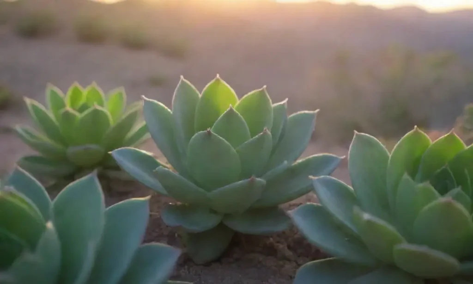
Q1. From where this photo was taken, how far away is pixel 117,137?
A1. 0.492 m

Q2. is the thick fleshy leaf at 330,234 closer than 0.8 m to the camera
Return a boolean.
A2. True

Q3. What depth does the camera see the green succulent rosette at 225,163 at?
A3. 0.375 m

Q4. I'd like to know the distance between the green succulent rosette at 225,163 and the thick fleshy leaf at 330,234.
A4. 0.078 m

Q5. How far away from the viewer does pixel 401,163 sit?
A5. 0.357 m

Q6. Between pixel 75,231 and pixel 220,164, what's closest to the camera?
A6. Pixel 75,231

